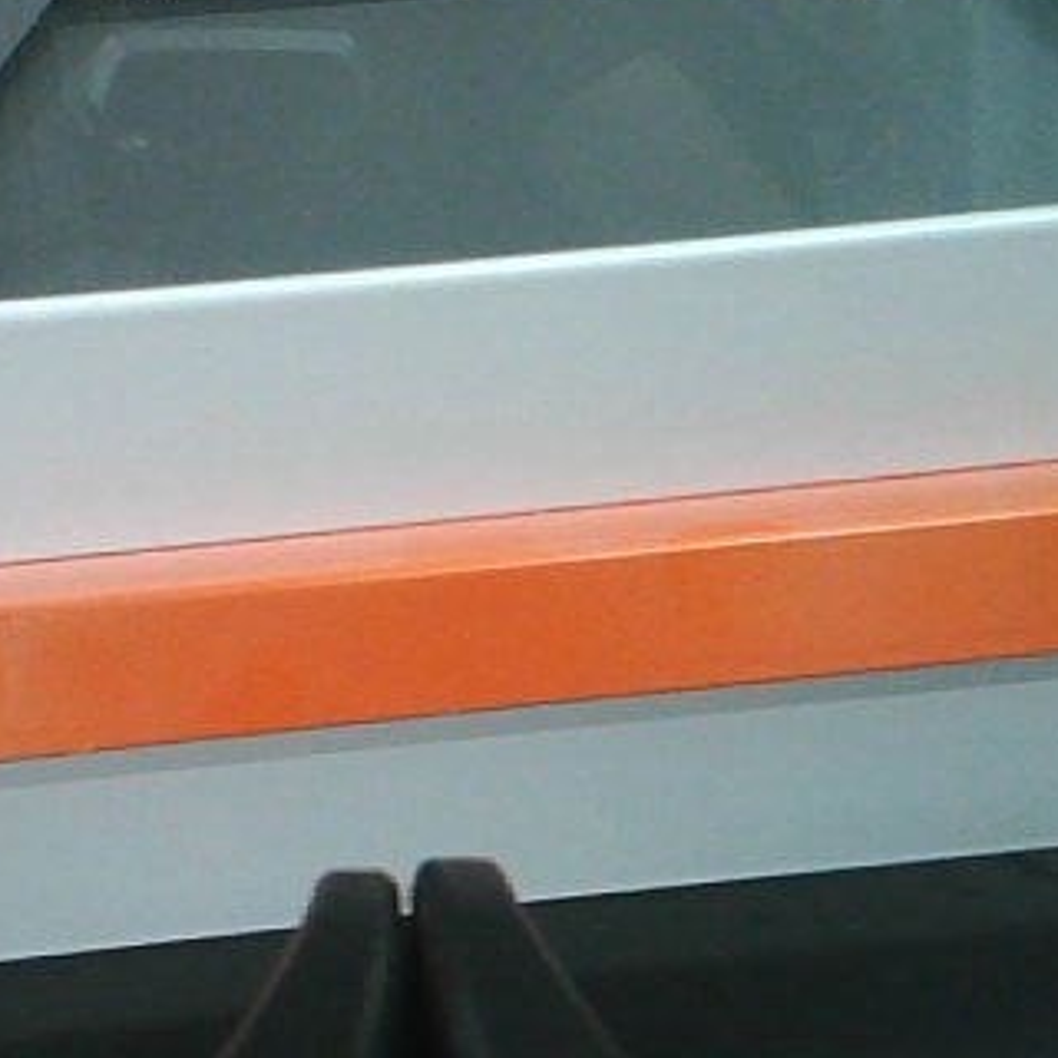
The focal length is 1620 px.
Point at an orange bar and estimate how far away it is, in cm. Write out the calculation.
Location: (444, 619)
Endpoints: (432, 525), (452, 713)
Size in pixels = √((452 - 432)² + (713 - 525)²) = 189 px
True size ≈ 2.8 cm
Depth = focal length · true size / size in pixels = 1620 · 2.8 / 189 = 24.0 cm
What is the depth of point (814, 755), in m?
0.249
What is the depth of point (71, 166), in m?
0.919
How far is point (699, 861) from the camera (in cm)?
25.4
